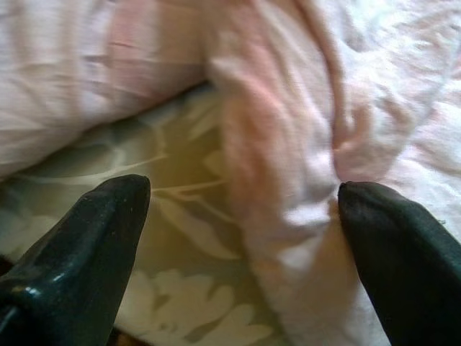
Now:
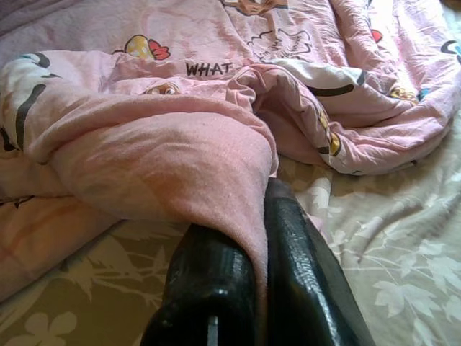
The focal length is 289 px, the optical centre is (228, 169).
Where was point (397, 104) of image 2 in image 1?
out of view
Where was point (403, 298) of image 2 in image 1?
out of view
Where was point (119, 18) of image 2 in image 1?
out of view
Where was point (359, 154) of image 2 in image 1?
out of view
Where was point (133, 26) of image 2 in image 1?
out of view
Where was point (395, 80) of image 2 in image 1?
out of view
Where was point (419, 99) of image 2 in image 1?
out of view
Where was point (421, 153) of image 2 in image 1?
out of view
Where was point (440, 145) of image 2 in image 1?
out of view
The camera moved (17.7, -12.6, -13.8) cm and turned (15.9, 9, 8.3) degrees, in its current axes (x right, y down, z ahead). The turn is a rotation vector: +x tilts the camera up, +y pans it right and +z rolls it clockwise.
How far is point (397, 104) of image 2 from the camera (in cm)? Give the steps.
In image 1: out of view, so can't triangulate
Depth ≈ 42.8 cm
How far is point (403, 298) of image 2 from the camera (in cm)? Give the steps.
In image 1: out of view, so can't triangulate
Depth ≈ 32.0 cm
